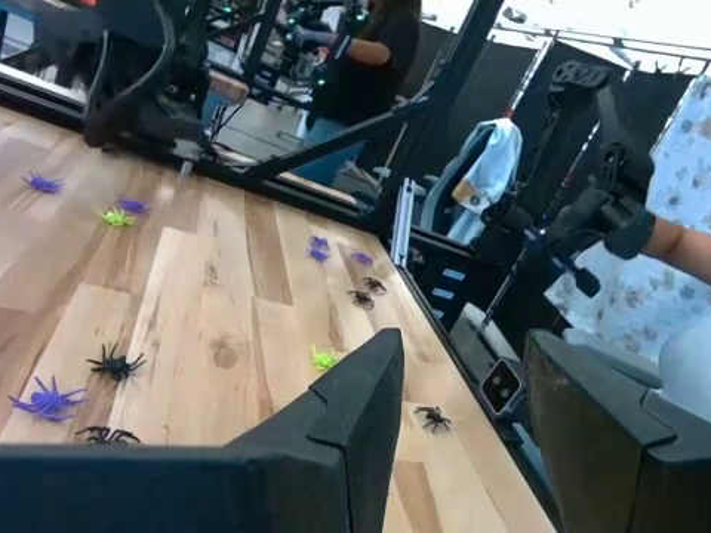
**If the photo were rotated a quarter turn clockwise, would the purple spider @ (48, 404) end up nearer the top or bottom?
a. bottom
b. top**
b

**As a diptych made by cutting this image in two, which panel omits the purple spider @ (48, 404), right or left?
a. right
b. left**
a

